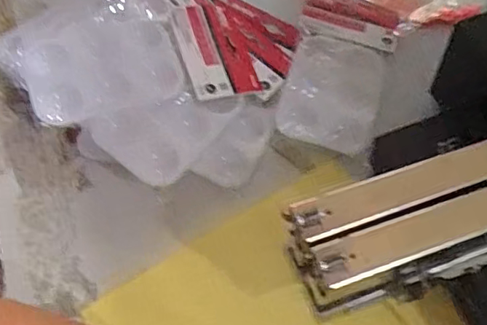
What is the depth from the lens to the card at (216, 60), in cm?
49.7
